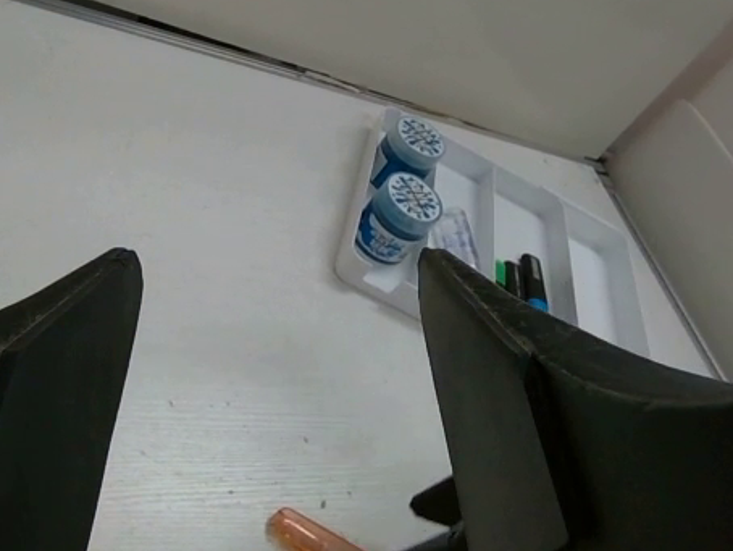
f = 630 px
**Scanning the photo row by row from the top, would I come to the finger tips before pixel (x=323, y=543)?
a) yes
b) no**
a

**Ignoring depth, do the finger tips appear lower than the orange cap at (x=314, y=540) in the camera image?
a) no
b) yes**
a

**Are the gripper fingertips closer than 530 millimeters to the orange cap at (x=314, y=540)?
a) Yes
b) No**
a

